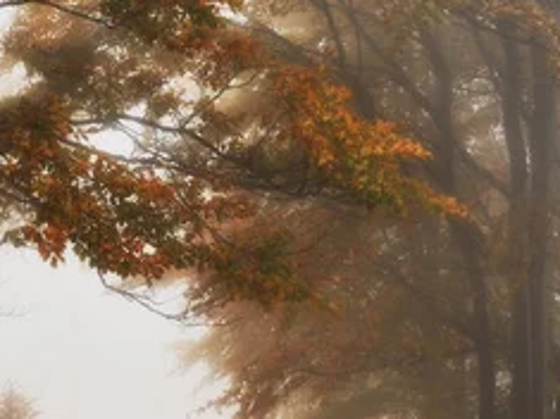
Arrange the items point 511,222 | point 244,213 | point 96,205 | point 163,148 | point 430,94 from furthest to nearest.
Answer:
point 430,94, point 511,222, point 163,148, point 244,213, point 96,205

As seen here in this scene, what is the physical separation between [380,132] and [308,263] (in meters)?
3.12

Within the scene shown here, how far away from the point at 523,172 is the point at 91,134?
6440mm

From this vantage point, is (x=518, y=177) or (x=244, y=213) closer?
(x=244, y=213)

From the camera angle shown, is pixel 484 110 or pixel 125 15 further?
pixel 484 110

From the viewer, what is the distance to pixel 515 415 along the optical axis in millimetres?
12300

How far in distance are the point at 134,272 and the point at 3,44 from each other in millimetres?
4686

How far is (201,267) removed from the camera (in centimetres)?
763

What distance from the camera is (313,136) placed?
7757mm

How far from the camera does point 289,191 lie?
29.4ft

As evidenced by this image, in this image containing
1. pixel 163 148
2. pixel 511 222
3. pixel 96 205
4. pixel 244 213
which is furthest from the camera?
pixel 511 222

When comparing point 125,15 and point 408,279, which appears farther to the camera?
point 408,279

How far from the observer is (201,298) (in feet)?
39.3

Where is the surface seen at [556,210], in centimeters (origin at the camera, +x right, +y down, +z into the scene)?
(430, 7, 1433)

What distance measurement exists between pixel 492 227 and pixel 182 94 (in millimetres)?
5364

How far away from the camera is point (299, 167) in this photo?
28.8 ft

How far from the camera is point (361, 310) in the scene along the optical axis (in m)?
13.6

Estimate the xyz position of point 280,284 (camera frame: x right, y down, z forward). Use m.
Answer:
(-0.02, 0.69, 7.74)

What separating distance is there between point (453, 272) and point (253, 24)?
537 centimetres

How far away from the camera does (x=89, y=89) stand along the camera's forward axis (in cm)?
946

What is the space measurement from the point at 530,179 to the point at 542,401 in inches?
141

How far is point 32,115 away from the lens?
7250 millimetres

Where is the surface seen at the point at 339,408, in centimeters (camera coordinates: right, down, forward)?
(107, 365, 1549)
